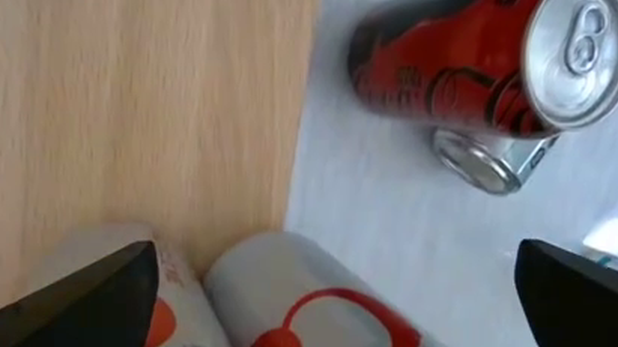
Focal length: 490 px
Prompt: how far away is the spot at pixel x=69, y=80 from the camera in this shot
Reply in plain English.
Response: The estimated depth of the spot at pixel x=69, y=80 from the camera is 7.0 in.

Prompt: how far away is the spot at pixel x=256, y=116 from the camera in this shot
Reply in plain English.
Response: The estimated depth of the spot at pixel x=256, y=116 from the camera is 8.2 in.

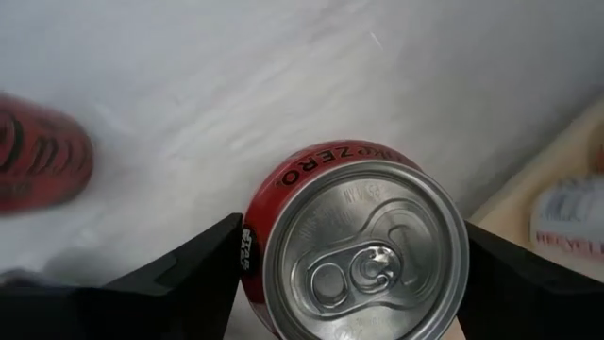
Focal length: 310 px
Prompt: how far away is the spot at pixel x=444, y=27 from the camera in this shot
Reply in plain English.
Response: The estimated depth of the spot at pixel x=444, y=27 from the camera is 9.3 in.

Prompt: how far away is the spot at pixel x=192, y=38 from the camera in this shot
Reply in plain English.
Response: The estimated depth of the spot at pixel x=192, y=38 from the camera is 8.1 in.

